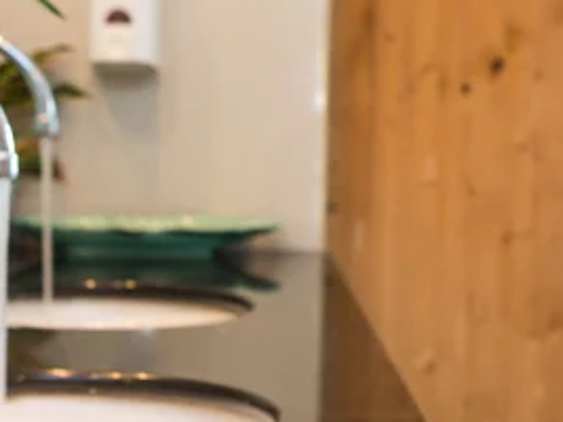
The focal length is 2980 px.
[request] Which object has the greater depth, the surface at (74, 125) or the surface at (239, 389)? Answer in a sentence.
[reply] Between the surface at (239, 389) and the surface at (74, 125), the one that lies farther from the camera is the surface at (74, 125).
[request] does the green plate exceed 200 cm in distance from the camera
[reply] Yes.
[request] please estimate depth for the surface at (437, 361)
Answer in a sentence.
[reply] The surface at (437, 361) lies at roughly 366 cm from the camera.
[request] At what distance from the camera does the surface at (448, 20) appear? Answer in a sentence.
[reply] The surface at (448, 20) sits 359 cm from the camera.
